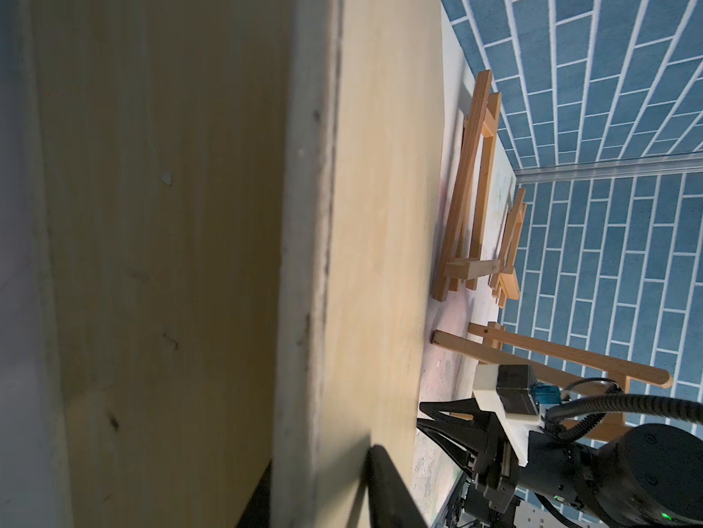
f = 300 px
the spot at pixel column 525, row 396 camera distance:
24 cm.
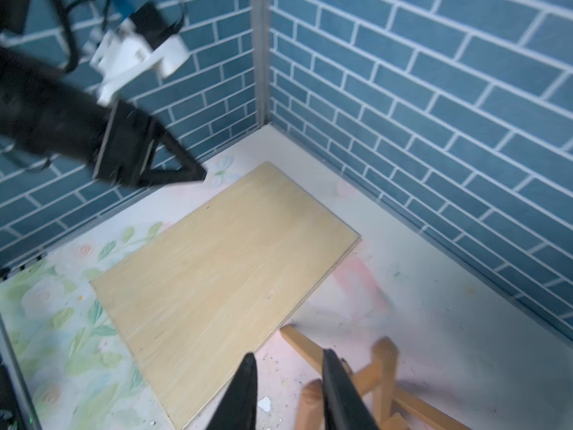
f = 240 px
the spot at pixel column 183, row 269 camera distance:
48 cm.
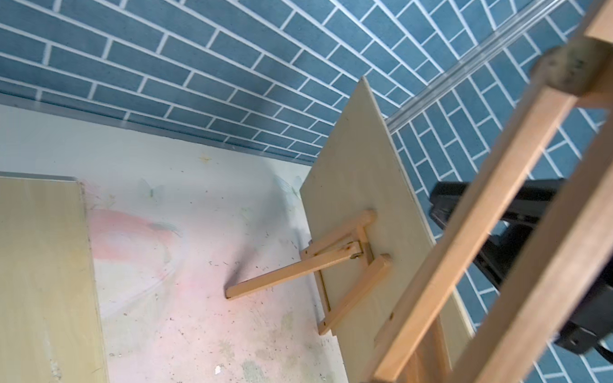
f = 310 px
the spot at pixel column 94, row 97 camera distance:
49 cm.
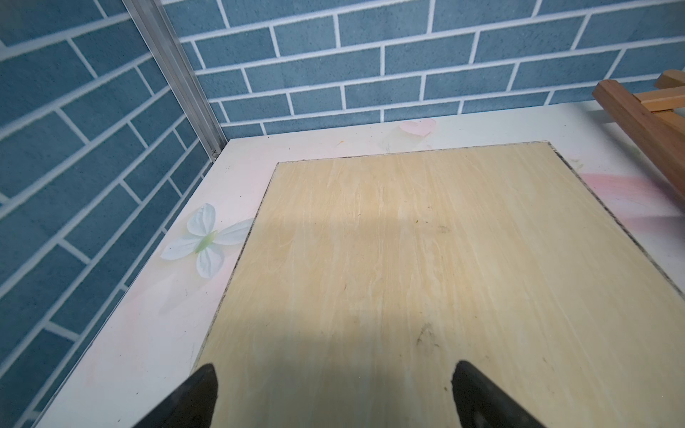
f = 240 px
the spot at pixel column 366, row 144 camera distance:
35 cm.
